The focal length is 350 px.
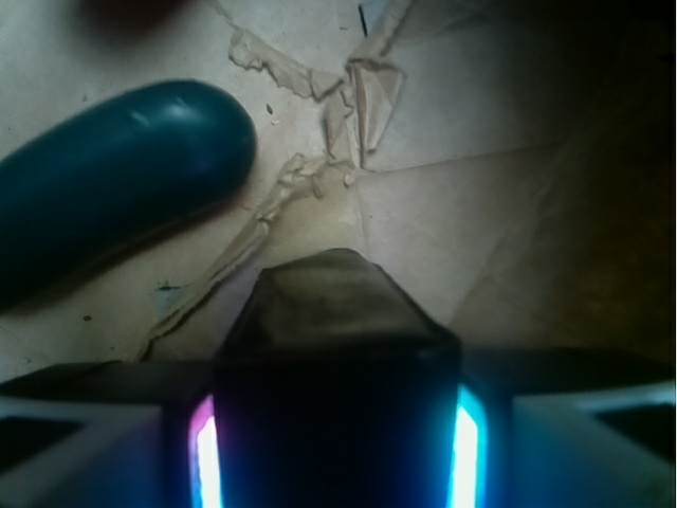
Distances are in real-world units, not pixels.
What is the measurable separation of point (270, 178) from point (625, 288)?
87mm

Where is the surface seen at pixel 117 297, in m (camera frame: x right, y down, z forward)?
(-0.045, 0.009, 0.076)

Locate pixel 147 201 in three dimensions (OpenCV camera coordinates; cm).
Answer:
(-3.0, -1.0, 5.9)

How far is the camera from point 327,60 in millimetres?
75

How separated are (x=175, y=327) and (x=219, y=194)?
3.4cm

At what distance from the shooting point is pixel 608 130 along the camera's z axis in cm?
7.5

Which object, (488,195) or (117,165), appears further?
(488,195)

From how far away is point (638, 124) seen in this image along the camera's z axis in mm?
73

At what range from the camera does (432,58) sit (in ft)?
0.245

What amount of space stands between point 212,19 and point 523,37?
6.9cm

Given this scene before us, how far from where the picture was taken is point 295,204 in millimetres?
77

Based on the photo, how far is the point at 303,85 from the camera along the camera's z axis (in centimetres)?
7.5

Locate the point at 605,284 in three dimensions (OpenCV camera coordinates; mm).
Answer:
(68, 6, 78)

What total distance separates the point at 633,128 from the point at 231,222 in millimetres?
95

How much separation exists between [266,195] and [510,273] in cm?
6.0

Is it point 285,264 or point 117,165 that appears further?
point 285,264

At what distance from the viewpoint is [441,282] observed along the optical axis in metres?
0.082

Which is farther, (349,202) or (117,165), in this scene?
(349,202)

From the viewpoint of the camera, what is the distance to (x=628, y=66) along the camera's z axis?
2.84 inches

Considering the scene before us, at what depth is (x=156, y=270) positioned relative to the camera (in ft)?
0.251

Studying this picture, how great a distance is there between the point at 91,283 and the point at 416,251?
0.074 m
